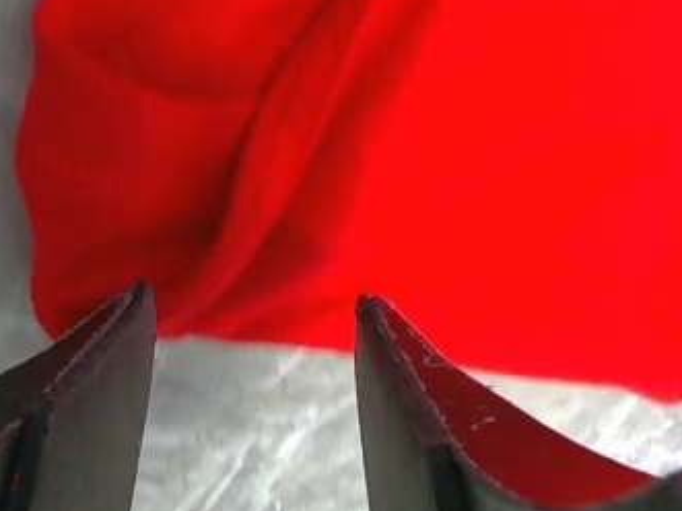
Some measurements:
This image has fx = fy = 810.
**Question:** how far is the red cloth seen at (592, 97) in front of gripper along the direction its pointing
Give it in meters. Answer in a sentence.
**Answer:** Only counting the approach direction, the red cloth seen at (592, 97) is forward of the fingertip plane by 0.057 m.

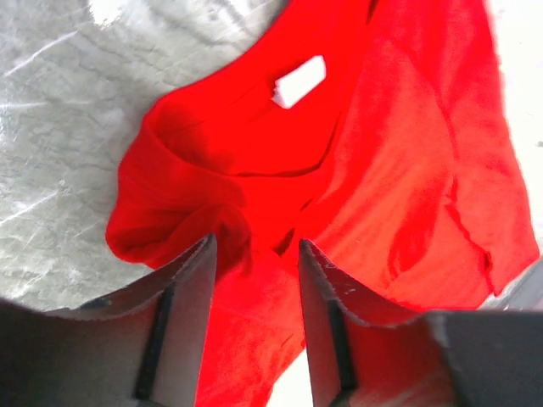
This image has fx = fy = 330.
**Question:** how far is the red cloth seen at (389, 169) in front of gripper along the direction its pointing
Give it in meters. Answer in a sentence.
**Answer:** Only counting the approach direction, the red cloth seen at (389, 169) is forward of the fingertip plane by 0.105 m.

